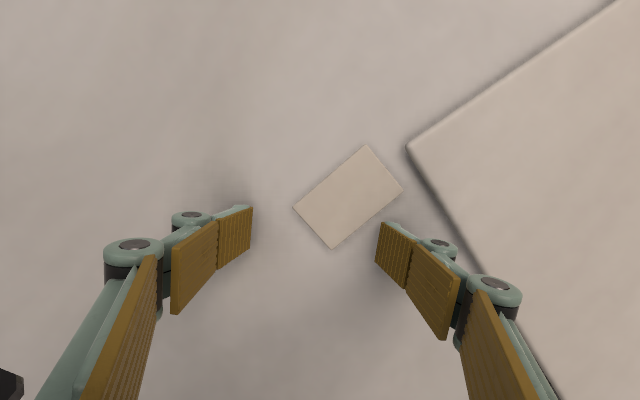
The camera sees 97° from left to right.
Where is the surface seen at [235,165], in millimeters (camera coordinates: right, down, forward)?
(-60, -25, 202)

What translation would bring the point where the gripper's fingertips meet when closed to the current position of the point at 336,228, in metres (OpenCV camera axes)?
(0.016, -0.008, 0.011)

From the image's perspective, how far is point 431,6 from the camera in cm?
18.4

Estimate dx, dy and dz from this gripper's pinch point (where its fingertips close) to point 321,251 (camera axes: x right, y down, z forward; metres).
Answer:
(0.005, 0.011, 0.018)

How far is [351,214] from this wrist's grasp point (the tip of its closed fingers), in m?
0.034

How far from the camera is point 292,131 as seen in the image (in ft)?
0.649

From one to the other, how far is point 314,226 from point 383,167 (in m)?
0.065

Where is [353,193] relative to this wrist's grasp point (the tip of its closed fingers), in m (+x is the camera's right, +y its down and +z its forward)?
(0.028, -0.033, 0.006)

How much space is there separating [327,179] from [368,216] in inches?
1.61

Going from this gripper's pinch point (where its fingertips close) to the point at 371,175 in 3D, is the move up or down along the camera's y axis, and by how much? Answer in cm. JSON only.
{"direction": "up", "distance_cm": 4.6}

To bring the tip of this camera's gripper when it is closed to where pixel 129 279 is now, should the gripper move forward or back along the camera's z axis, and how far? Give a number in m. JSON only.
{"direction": "back", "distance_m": 0.106}

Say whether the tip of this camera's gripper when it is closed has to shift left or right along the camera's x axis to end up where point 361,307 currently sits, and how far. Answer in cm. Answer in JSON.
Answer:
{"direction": "right", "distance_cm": 3.7}

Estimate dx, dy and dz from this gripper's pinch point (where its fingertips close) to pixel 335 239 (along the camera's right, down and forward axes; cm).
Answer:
(1.5, 0.1, 1.3)

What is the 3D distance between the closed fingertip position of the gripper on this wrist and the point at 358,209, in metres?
0.039

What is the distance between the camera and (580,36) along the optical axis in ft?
0.596

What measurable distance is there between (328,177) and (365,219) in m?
0.041

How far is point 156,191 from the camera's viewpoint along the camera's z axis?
204 mm

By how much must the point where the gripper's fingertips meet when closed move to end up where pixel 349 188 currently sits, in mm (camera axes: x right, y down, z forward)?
(25, -37, 6)

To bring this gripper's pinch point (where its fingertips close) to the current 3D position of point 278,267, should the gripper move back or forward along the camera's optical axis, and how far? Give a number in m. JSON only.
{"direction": "forward", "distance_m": 0.020}

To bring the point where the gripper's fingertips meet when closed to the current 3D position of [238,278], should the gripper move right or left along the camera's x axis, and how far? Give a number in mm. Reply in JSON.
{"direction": "left", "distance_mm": 59}
